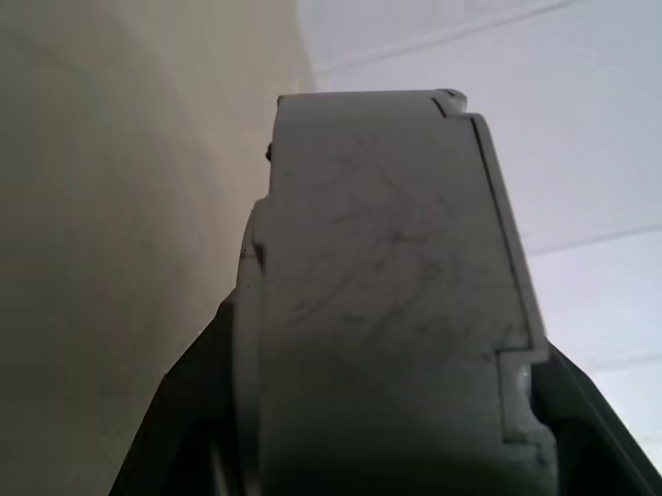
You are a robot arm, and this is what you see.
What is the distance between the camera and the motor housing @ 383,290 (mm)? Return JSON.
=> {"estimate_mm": 60}
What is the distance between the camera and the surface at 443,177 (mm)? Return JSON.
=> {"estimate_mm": 68}
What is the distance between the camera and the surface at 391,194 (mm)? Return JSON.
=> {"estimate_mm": 67}
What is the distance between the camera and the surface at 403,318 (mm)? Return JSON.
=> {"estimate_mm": 59}
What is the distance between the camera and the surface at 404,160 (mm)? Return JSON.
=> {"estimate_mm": 70}
